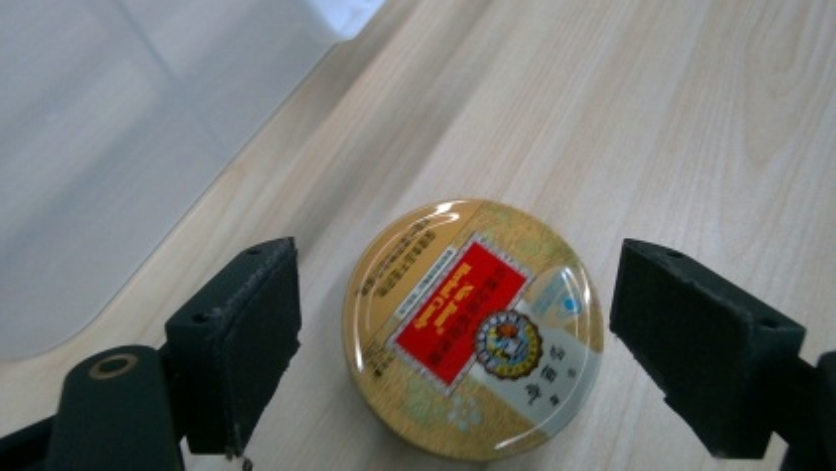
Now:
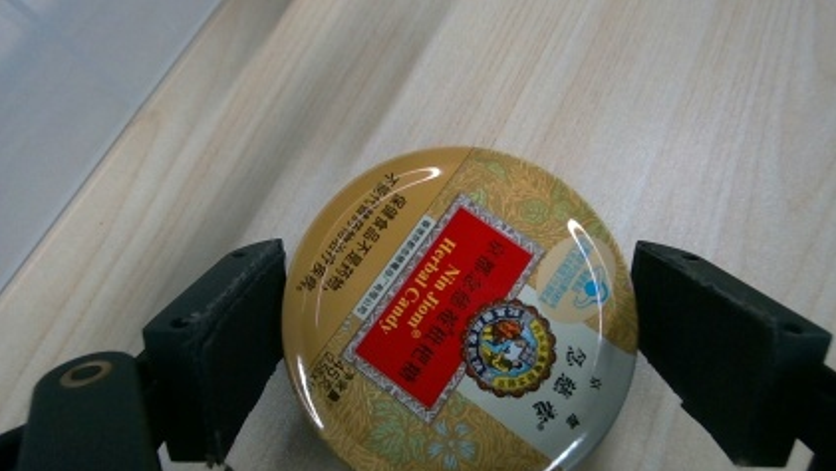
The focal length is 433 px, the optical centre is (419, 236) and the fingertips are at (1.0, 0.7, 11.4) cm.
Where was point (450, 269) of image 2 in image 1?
[466, 285]
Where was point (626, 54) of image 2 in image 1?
[602, 138]
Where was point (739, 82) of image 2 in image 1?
[688, 163]
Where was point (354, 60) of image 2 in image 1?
[394, 134]
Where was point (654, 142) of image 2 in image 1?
[623, 204]
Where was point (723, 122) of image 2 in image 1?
[676, 192]
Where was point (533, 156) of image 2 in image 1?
[529, 210]
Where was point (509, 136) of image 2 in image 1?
[511, 194]
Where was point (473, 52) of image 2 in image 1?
[485, 132]
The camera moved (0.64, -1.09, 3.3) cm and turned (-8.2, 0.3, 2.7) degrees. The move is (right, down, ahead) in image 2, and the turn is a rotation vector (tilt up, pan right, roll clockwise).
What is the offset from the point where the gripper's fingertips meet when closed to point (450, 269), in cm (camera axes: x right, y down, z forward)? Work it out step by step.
Match in image 1: (466, 285)
Lens distortion: small
With the camera's turn undone = (466, 285) rotated by (8.2, -0.3, -2.7) degrees = (464, 221)
Parallax in y = 221 − 269 = -48 px
Pixels from centre = 221 − 236 = -15 px
Depth = (focal length × move down − pixels from centre × move ahead) ÷ parallax = (433 × (-1.09) − (-15) × 3.3) ÷ (-48) = (-471.97 − (-49.5)) ÷ (-48) = -422.47 ÷ (-48) = 8.8 cm
Right of the camera = (x − centre x) × depth ÷ focal length = (450 − 419) × 8.8 ÷ 433 = 0.6 cm
Down from the camera = (y − centre y) × depth ÷ focal length = (269 − 236) × 8.8 ÷ 433 = 0.7 cm
Offset = (right, down, depth) − fingertips = (0.6, 0.7, 8.8) − (1.0, 0.7, 11.4) = (-0.4, 0.0, -2.6) cm
Between the fingers? yes
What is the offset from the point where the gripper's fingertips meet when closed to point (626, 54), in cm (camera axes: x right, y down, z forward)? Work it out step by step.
Match in image 1: (602, 138)
Lens distortion: small
With the camera's turn undone = (602, 138) rotated by (8.2, -0.3, -2.7) degrees = (601, 61)
Parallax in x = 601 − 626 = -25 px
Pixels from centre = 601 − 419 = 182 px
Depth = (focal length × move right − pixels from centre × move ahead) ÷ parallax = (433 × 0.64 − 182 × 3.3) ÷ (-25) = (277.12 − 600.6) ÷ (-25) = -323.48 ÷ (-25) = 12.9 cm
Right of the camera = (x − centre x) × depth ÷ focal length = (626 − 419) × 12.9 ÷ 433 = 6.2 cm
Down from the camera = (y − centre y) × depth ÷ focal length = (54 − 236) × 12.9 ÷ 433 = -5.4 cm
Offset = (right, down, depth) − fingertips = (6.2, -5.4, 12.9) − (1.0, 0.7, 11.4) = (5.2, -6.1, 1.5) cm
Between the fingers? no
